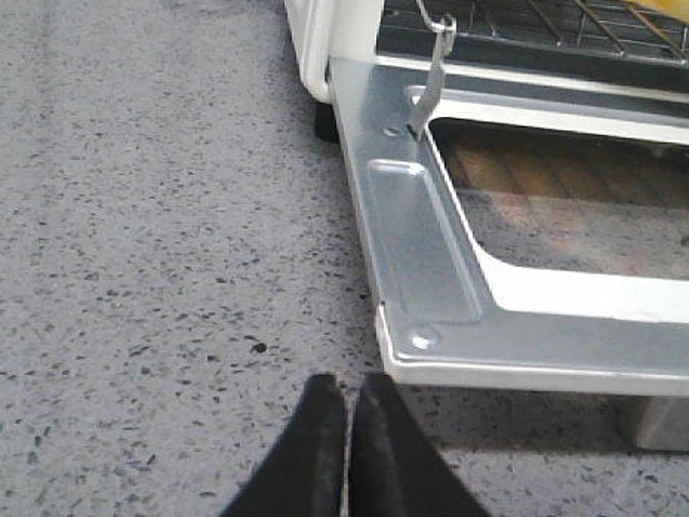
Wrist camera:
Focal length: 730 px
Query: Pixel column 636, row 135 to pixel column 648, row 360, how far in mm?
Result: 138 mm
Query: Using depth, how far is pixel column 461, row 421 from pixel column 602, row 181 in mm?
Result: 172 mm
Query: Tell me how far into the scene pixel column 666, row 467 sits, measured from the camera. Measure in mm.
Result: 194 mm
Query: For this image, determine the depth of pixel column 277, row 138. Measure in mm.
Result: 313 mm
